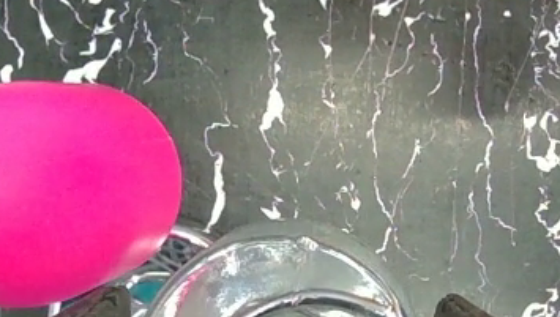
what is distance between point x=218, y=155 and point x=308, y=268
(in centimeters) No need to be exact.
approx. 33 centimeters
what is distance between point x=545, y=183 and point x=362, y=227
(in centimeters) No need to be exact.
approx. 13 centimeters
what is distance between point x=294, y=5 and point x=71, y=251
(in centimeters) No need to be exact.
approx. 29 centimeters
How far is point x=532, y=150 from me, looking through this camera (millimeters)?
approx. 467 millimeters
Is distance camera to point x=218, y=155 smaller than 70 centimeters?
yes
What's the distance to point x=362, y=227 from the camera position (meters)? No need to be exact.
approx. 0.46 meters
